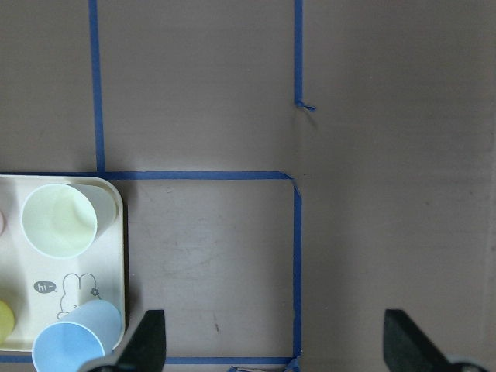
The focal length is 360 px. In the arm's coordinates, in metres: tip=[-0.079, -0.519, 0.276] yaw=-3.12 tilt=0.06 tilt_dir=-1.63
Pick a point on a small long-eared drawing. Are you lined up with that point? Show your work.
Small long-eared drawing: pixel (80, 288)
Going straight down, the gripper lands at: (261, 221)
Error right in the image ≈ -0.231 m
Error up in the image ≈ -0.082 m
Image right, in the arm's axes = (cos(yaw), sin(yaw)) = (cos(-3.12), sin(-3.12)) = (-1.000, -0.022)
Image up, in the arm's axes = (-sin(yaw), cos(yaw)) = (0.022, -1.000)
Move = error right × image right + error up × image up = -0.231 × (-1.000, -0.022) + (-0.082) × (0.022, -1.000) = (0.229, 0.087) m
Target = tip + move = (-0.079, -0.519) + (0.229, 0.087) = (0.150, -0.432) m
Distance to move = √(0.229² + 0.087²) = 0.245 m
Lined up (within 0.02 m)? 0.245 ≥ 0.02, so no
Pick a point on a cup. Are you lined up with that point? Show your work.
Cup: pixel (64, 216)
Going straight down, the gripper lands at: (261, 221)
Error right in the image ≈ -0.241 m
Error up in the image ≈ 0.011 m
Image right, in the arm's axes = (cos(yaw), sin(yaw)) = (cos(-3.12), sin(-3.12)) = (-1.000, -0.022)
Image up, in the arm's axes = (-sin(yaw), cos(yaw)) = (0.022, -1.000)
Move = error right × image right + error up × image up = -0.241 × (-1.000, -0.022) + 0.011 × (0.022, -1.000) = (0.241, -0.006) m
Target = tip + move = (-0.079, -0.519) + (0.241, -0.006) = (0.162, -0.525) m
Distance to move = √(0.241² + (-0.006)²) = 0.241 m
Lined up (within 0.02 m)? 0.241 ≥ 0.02, so no
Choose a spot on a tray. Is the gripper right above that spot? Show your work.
Tray: pixel (42, 287)
Going straight down, the gripper lands at: (261, 221)
Error right in the image ≈ -0.280 m
Error up in the image ≈ -0.079 m
Image right, in the arm's axes = (cos(yaw), sin(yaw)) = (cos(-3.12), sin(-3.12)) = (-1.000, -0.022)
Image up, in the arm's axes = (-sin(yaw), cos(yaw)) = (0.022, -1.000)
Move = error right × image right + error up × image up = -0.280 × (-1.000, -0.022) + (-0.079) × (0.022, -1.000) = (0.278, 0.085) m
Target = tip + move = (-0.079, -0.519) + (0.278, 0.085) = (0.199, -0.434) m
Distance to move = √(0.278² + 0.085²) = 0.291 m
Lined up (within 0.02 m)? 0.291 ≥ 0.02, so no
